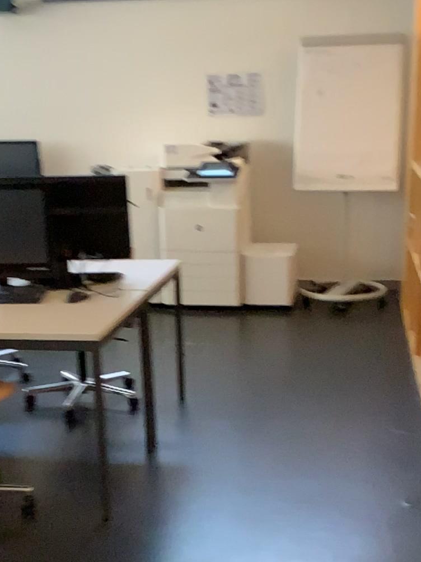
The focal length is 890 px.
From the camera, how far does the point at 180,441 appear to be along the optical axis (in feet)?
12.9

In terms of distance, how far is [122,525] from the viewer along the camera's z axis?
3200mm

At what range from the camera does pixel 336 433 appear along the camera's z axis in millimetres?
4088

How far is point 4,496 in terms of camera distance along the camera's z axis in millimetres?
3318

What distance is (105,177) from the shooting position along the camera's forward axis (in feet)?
13.2

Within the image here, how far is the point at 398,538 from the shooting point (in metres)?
3.10

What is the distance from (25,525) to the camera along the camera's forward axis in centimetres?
320

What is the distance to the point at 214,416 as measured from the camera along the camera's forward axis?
4.25 m

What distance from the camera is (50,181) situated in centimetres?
391
